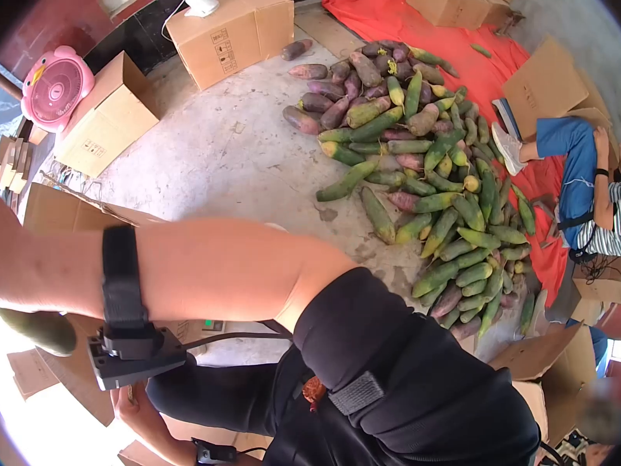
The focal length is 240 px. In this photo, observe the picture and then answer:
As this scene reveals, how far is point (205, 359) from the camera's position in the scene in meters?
0.74

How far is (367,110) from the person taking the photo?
0.71 m

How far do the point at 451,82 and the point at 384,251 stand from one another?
948 millimetres

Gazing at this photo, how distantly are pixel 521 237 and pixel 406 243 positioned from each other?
20.27 inches

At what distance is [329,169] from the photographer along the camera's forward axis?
813 millimetres

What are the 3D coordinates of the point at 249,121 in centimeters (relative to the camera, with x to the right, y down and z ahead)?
(-24.1, -43.3, 83.8)

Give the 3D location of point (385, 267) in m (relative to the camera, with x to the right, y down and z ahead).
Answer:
(0.251, 0.114, 0.767)

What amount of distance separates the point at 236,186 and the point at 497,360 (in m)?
1.25

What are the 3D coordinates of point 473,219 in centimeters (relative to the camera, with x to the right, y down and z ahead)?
(52.5, -4.4, 64.1)

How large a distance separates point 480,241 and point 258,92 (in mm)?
1023

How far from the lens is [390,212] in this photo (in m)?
0.80

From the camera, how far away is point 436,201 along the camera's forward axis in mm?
680

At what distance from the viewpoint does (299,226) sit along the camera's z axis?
790mm

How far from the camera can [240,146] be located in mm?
836

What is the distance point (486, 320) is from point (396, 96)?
35.09 inches

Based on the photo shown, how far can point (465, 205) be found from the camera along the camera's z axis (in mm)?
625

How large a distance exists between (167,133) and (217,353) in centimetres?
92.3

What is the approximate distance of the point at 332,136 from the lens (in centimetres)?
79.0
